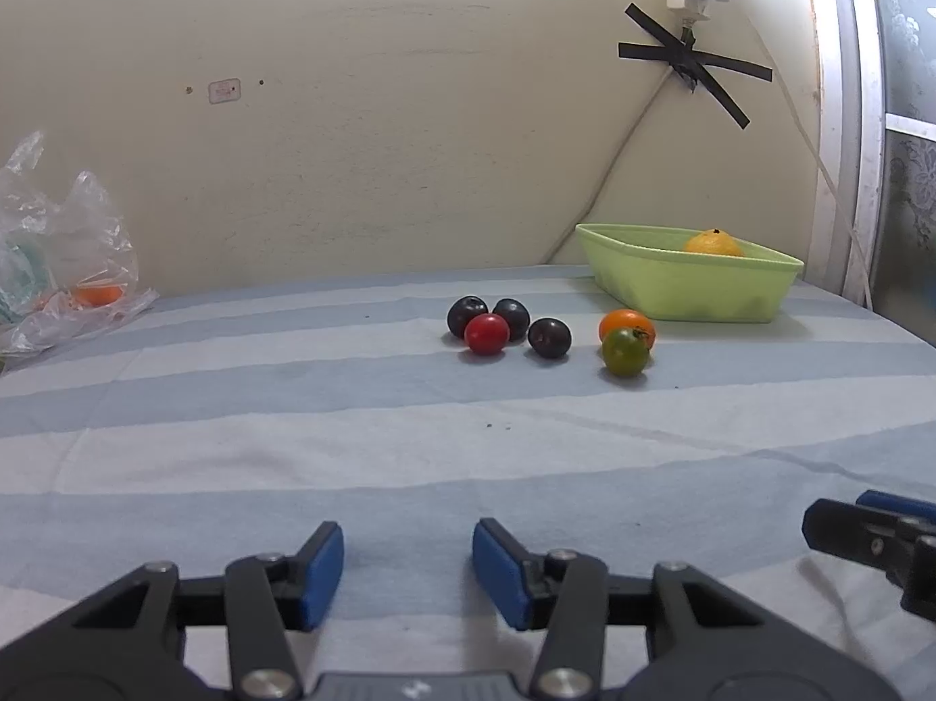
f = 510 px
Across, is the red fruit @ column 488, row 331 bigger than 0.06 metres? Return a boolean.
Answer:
False
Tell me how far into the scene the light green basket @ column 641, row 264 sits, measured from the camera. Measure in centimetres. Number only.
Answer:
32.1
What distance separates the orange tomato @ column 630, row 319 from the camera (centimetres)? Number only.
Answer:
27.1
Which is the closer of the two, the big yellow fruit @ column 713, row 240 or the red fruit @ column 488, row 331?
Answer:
red fruit
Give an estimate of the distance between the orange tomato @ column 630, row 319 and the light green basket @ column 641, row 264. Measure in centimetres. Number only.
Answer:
8.0
